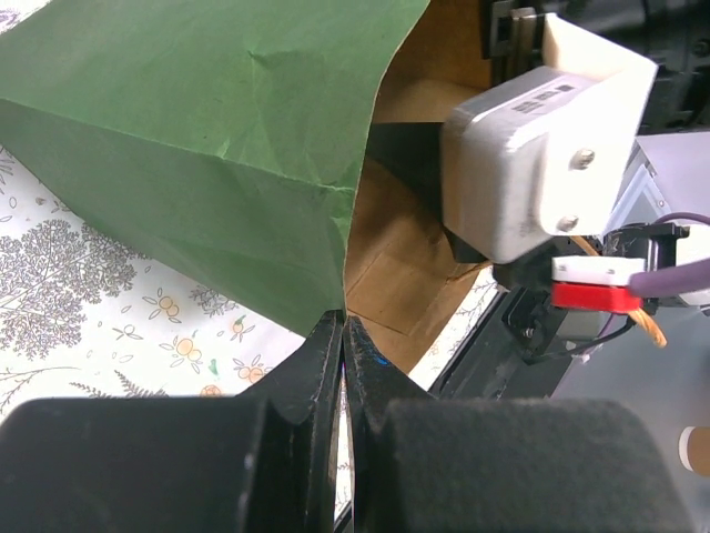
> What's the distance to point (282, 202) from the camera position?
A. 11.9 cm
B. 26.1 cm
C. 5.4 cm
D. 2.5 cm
A
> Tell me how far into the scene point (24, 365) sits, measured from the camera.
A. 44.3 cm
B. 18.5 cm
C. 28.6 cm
C
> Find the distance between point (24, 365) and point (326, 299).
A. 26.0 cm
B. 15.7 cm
A
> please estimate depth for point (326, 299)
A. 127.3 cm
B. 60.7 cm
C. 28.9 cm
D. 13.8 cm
D
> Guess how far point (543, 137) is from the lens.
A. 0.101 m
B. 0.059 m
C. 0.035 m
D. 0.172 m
A
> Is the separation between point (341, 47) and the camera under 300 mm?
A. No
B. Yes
B
